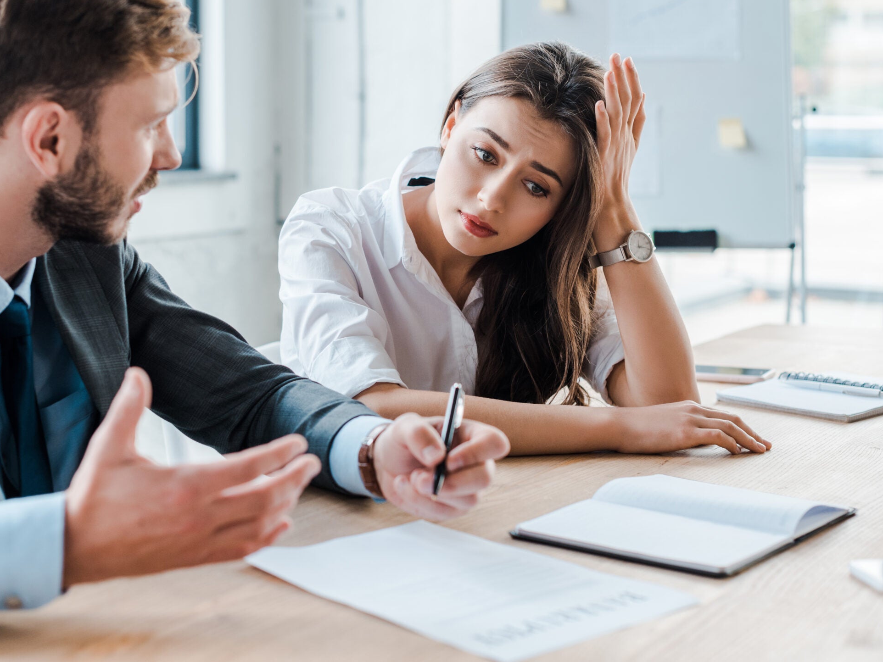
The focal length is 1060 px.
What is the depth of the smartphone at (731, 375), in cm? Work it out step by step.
Edges: (695, 371), (775, 375)
Real size across the view ≈ 14.0 cm
Size in pixels = sqrt((775 - 695)^2 + (375 - 371)^2) = 80 px
Distance = focal length * real size / size in pixels = 1060 * 14.0 / 80 = 185.5 cm
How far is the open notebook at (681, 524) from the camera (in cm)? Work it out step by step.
Edges: (511, 533), (851, 509)
Real size across the view ≈ 33.4 cm
Size in pixels = sqrt((851 - 511)^2 + (533 - 509)^2) = 341 px
Distance = focal length * real size / size in pixels = 1060 * 33.4 / 341 = 103.8 cm
